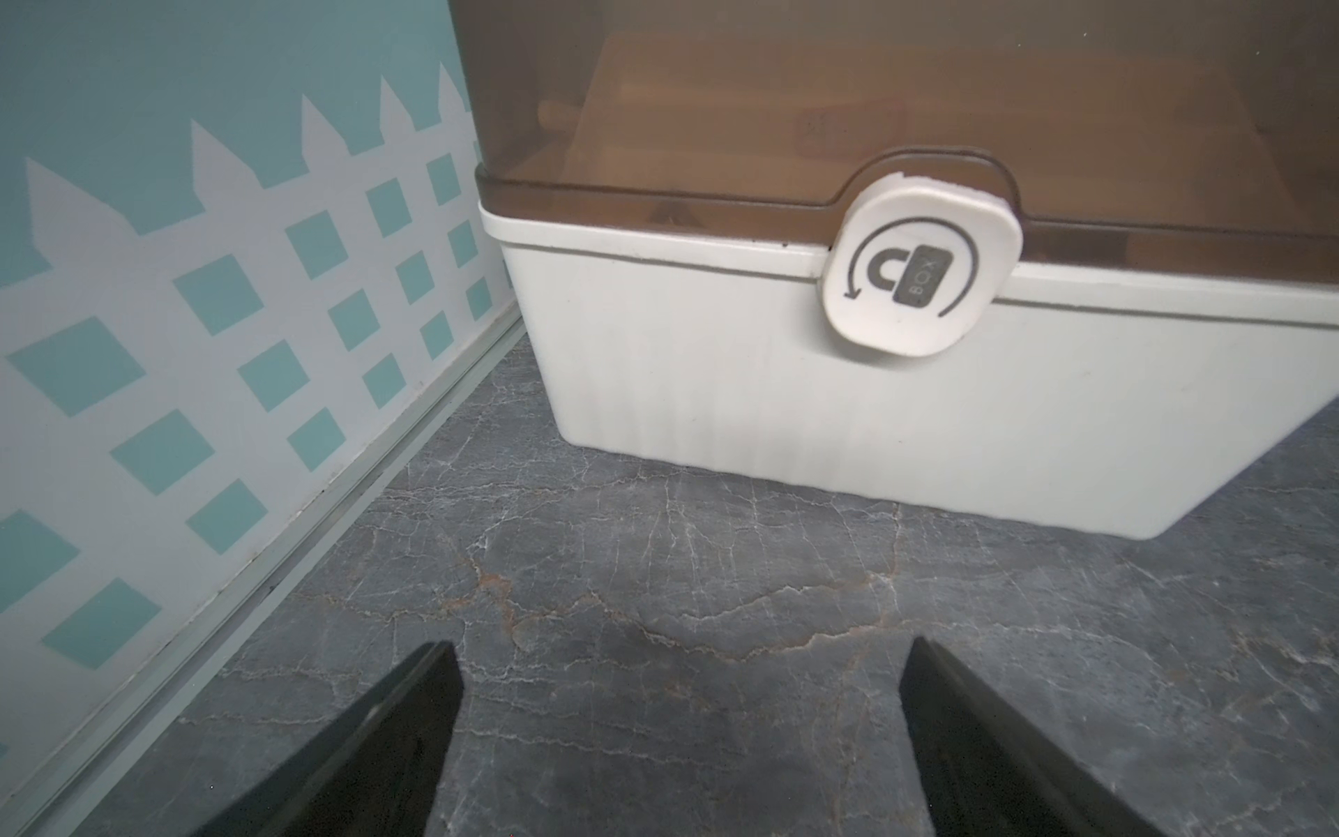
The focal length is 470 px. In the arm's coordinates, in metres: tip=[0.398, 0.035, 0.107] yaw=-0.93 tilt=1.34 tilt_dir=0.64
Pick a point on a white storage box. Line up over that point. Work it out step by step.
White storage box: at (724, 376)
Where the gripper would land: (673, 801)
Offset right in the picture ≈ 0.019 m
Offset up in the picture ≈ 0.111 m
Picture right, in the arm's axes = (cos(yaw), sin(yaw)) = (cos(-0.93), sin(-0.93)) = (0.598, -0.802)
Picture up, in the arm's axes = (-sin(yaw), cos(yaw)) = (0.802, 0.598)
Move = offset right · picture right + offset up · picture up = 0.019 · (0.598, -0.802) + 0.111 · (0.802, 0.598) = (0.100, 0.051) m
New position = tip + move = (0.398, 0.035) + (0.100, 0.051) = (0.498, 0.086) m
Distance to move = √(0.100² + 0.051²) = 0.112 m
Lined up before the move (within 0.02 m)? 0.112 ≥ 0.02, so no
